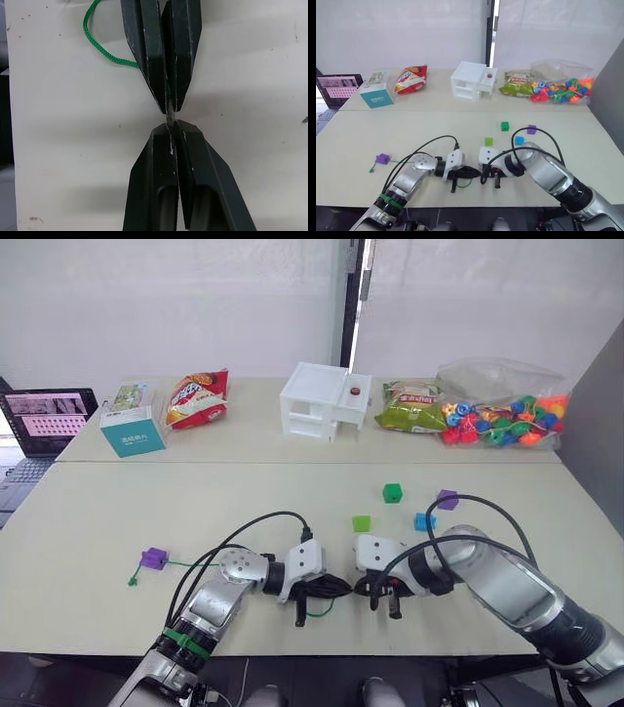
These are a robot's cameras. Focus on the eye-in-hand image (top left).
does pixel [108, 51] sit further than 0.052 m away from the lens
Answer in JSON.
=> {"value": true}
